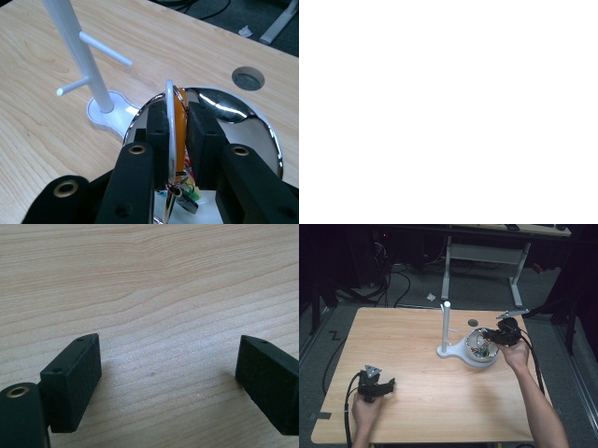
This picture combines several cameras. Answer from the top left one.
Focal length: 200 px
Q1. What distance separates the spot at pixel 209,103 from the camera?
[A] 2.0 in
[B] 1.2 in
[C] 6.3 in
[D] 3.6 in
A1. [C]

Q2. Okay, the spot at pixel 50,43 versus the shiny steel bowl near 243,112: which one's closer to the camera?
[A] the shiny steel bowl near 243,112
[B] the spot at pixel 50,43
A2. [A]

Q3. Which is at less depth: the spot at pixel 278,42 or the spot at pixel 264,184?
[A] the spot at pixel 264,184
[B] the spot at pixel 278,42
A3. [A]

Q4. dist the shiny steel bowl near 243,112 to the spot at pixel 50,43?
[A] 5.4 in
[B] 15.1 in
[C] 9.0 in
[D] 25.2 in
A4. [B]

Q5. What's the depth to the spot at pixel 233,178?
[A] 2.4 in
[B] 1.3 in
A5. [A]

